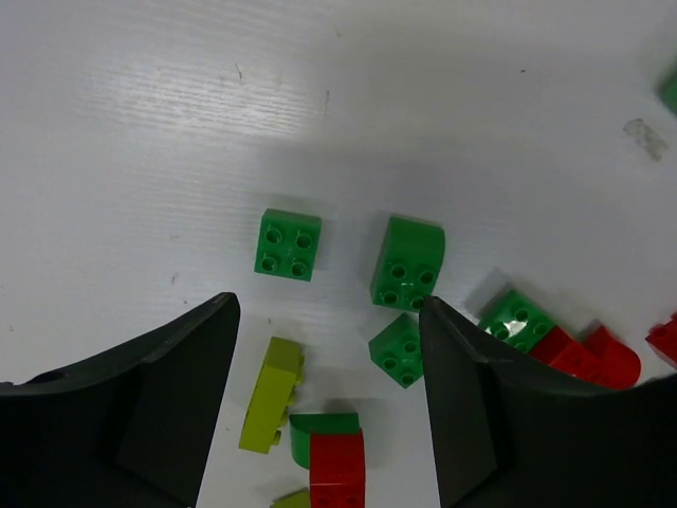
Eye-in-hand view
How much does the wrist need to advance for the fingertips to be even with the dark green brick @ 513,320?
Answer: 0.044 m forward.
Check the distance from my fingertips to the green lego @ 288,235.
Answer: Around 0.078 m, I'd say.
sideways offset the dark green brick @ 513,320 vs gripper
Answer: 0.108 m to the right.
